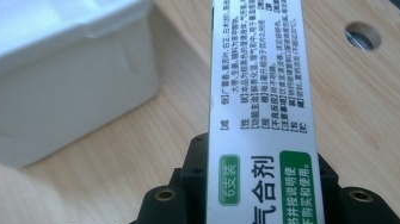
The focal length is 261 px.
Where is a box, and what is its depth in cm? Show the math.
Position in the image: (262, 90)
Opposite edges: (209, 142), (315, 142)
Size in pixels = 315 − 209 = 106 px
Real size ≈ 3.0 cm
Depth = focal length × real size ÷ size in pixels = 261 × 3.0 ÷ 106 = 7.4 cm
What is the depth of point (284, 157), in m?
0.07
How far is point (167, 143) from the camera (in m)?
0.26
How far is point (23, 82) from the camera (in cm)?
15.9
